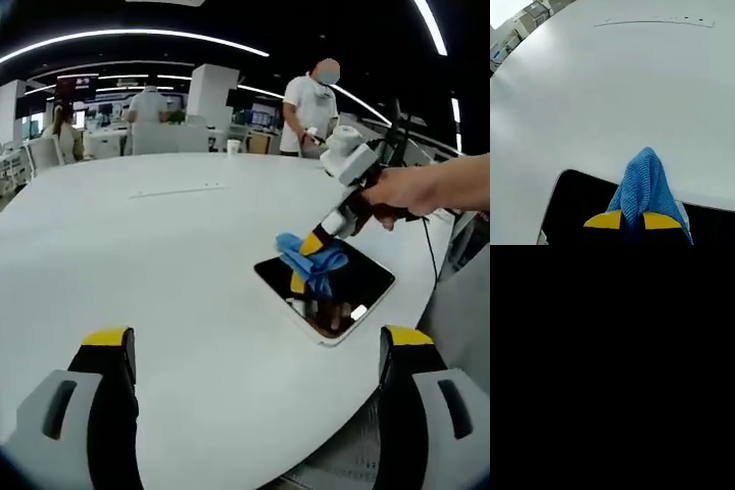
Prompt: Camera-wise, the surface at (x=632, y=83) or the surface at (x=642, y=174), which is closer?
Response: The surface at (x=642, y=174)

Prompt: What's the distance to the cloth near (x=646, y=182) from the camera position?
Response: 100 millimetres

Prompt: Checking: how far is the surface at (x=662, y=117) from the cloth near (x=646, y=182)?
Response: 87 millimetres

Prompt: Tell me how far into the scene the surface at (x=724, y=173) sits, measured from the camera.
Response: 115 millimetres

